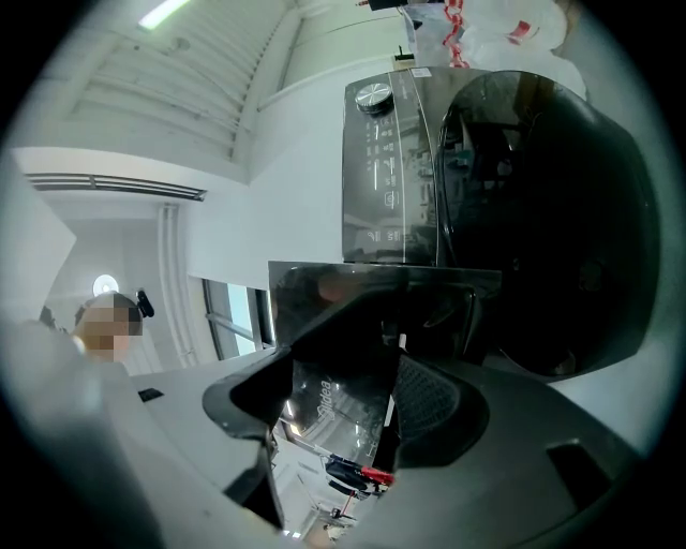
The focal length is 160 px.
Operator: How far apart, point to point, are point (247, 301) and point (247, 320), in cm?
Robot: 32.5 cm.
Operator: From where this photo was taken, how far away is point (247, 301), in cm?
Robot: 218.9 cm.
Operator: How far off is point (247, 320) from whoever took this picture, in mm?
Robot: 2265 mm.
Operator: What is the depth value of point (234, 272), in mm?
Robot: 1778 mm.
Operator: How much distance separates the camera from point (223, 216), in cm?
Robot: 178.2 cm.
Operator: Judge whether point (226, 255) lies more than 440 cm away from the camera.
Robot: No.
